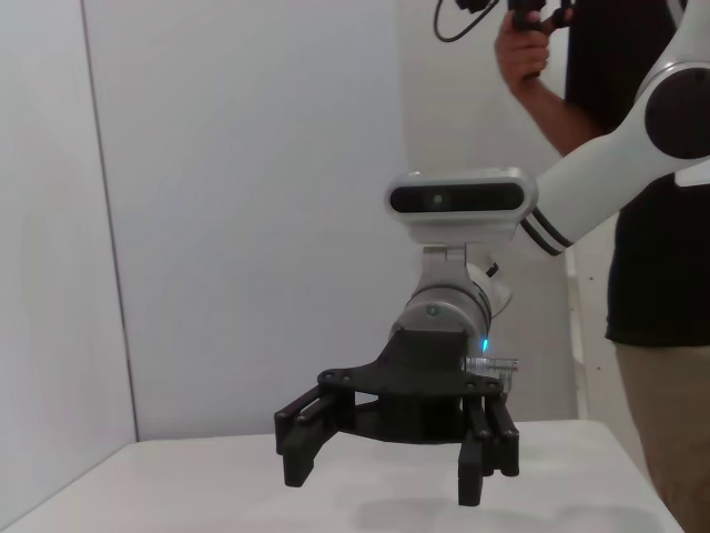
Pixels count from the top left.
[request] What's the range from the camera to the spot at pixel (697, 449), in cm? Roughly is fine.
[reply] About 92 centimeters.
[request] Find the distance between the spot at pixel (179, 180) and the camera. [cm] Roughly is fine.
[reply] About 85 centimeters.
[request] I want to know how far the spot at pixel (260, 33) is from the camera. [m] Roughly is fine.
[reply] About 0.83 meters.
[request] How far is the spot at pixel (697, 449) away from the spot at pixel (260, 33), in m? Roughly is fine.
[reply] About 0.79 meters.
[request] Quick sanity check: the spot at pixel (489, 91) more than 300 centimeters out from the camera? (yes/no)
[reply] No.
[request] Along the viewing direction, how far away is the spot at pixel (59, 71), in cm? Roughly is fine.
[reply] About 77 centimeters.
